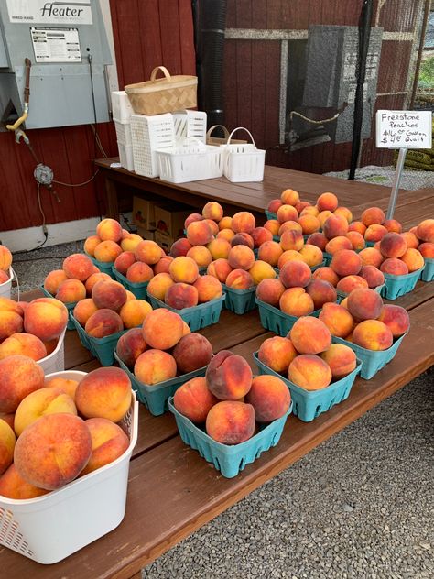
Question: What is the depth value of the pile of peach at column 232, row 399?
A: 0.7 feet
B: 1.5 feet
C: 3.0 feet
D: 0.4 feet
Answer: C

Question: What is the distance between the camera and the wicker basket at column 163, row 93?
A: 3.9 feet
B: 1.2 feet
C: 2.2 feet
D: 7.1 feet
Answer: D

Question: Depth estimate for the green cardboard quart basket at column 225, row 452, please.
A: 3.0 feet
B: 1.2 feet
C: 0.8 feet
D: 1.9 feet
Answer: A

